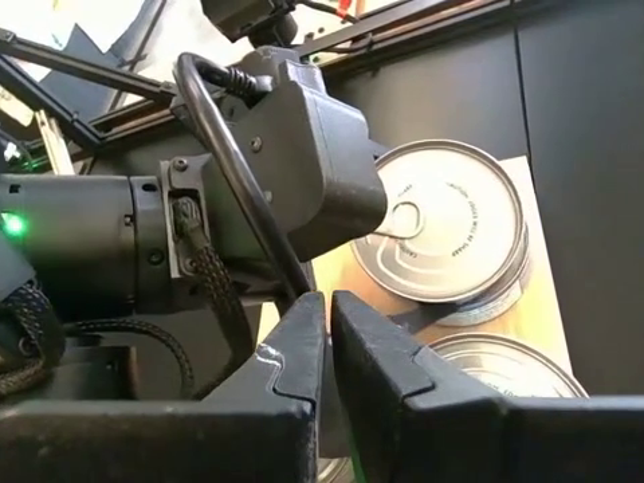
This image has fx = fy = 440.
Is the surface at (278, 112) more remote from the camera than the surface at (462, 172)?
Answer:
Nope
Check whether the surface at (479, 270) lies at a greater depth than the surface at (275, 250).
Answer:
Yep
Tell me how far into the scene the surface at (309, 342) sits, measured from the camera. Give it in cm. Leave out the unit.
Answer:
7.6
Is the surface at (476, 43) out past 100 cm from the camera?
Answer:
Nope
